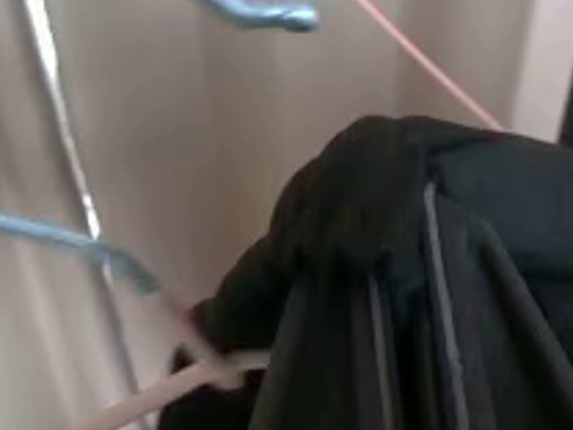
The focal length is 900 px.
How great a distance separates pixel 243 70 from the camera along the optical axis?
777 millimetres

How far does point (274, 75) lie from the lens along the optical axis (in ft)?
2.536

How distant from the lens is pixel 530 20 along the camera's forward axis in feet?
2.232

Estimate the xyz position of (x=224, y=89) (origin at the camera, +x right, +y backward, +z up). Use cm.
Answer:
(-5.5, -79.9, 10.9)

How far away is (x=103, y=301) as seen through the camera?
1.006m

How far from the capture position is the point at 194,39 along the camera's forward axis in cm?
77.2

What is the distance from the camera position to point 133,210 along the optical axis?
3.003ft

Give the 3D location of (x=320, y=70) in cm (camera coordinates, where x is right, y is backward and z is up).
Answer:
(2.9, -76.9, 12.2)

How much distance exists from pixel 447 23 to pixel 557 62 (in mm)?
93

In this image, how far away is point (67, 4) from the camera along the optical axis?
29.69 inches

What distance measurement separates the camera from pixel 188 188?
892 mm

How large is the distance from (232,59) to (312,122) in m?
0.091

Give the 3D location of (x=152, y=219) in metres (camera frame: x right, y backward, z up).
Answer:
(-0.138, -0.924, -0.006)

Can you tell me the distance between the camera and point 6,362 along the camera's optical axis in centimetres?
110.9
